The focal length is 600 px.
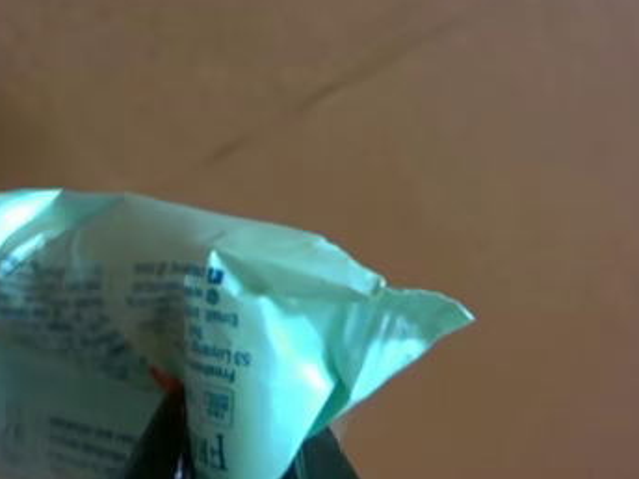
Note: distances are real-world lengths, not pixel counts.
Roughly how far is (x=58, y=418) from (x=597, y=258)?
352mm

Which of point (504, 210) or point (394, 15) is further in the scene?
point (504, 210)

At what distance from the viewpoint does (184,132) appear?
0.324 m

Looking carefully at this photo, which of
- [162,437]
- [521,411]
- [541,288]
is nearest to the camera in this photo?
[162,437]

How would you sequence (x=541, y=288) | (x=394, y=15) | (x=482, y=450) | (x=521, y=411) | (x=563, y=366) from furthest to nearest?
(x=482, y=450) > (x=521, y=411) > (x=563, y=366) > (x=541, y=288) > (x=394, y=15)

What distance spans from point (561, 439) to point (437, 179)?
0.296 metres

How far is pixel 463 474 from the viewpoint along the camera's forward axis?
56.2 cm

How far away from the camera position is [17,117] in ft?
1.039

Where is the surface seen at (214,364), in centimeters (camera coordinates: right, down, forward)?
(-1.2, 1.5, 7.0)

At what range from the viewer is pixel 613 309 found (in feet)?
1.345

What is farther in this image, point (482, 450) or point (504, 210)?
point (482, 450)

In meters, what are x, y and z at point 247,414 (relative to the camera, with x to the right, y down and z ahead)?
(-0.008, 0.020, 0.070)

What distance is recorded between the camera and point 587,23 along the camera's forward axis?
10.85 inches

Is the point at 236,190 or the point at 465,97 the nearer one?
the point at 465,97

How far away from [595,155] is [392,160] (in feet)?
0.331

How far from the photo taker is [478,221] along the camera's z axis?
1.199ft

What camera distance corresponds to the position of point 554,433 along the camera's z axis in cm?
51.9

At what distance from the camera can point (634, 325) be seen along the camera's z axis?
420 mm

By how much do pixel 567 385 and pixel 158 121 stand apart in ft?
1.156

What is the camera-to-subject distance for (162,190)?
354 mm

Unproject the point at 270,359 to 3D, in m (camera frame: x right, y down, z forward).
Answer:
(-0.006, 0.014, 0.071)

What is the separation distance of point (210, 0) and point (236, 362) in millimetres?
241

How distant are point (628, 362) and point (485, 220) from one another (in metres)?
0.173
